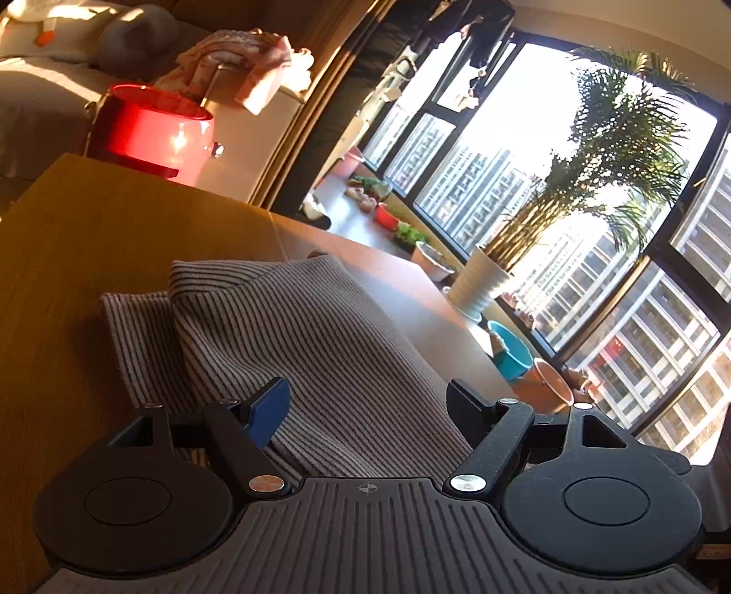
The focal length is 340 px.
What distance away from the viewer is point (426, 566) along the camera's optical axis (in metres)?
0.041

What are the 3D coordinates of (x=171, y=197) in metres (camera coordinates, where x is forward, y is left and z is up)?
(0.293, 0.197, 0.106)

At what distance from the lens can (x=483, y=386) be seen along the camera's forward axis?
36.2 cm

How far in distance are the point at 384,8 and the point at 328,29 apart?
0.646 feet

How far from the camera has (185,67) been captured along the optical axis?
626mm

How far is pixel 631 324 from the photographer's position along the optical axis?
5.114 ft

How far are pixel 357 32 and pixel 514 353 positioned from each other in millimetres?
1767

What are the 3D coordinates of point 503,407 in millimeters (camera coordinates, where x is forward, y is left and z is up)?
(101, -44, -34)

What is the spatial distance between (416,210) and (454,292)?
1.266 m

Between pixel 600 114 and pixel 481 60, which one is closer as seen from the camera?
pixel 600 114

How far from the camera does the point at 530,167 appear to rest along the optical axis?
2270 millimetres

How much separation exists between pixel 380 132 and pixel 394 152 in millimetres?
486

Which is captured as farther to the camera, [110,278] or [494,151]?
[494,151]

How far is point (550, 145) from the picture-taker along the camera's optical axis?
211.2cm

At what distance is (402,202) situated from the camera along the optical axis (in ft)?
10.271

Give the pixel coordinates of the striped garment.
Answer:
(297, 328)

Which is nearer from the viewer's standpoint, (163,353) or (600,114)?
(163,353)

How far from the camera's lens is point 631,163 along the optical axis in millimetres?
1374
